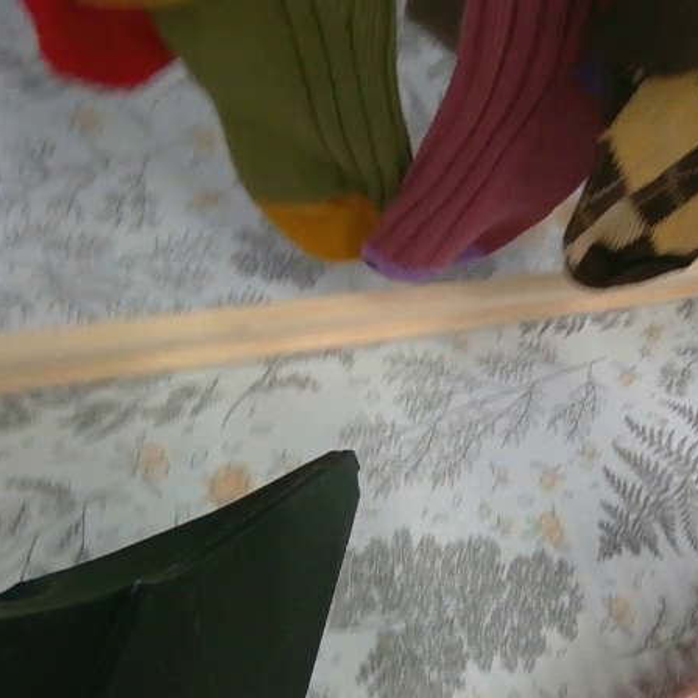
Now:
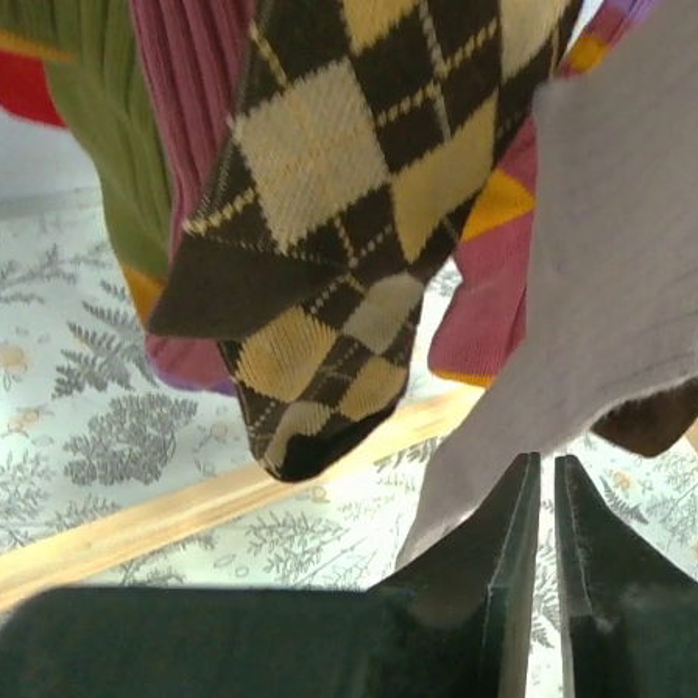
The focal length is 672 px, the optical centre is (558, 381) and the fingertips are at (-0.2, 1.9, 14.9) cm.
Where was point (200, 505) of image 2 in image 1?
[348, 317]
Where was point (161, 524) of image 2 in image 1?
[310, 325]
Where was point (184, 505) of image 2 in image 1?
[335, 313]
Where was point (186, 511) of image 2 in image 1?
[335, 319]
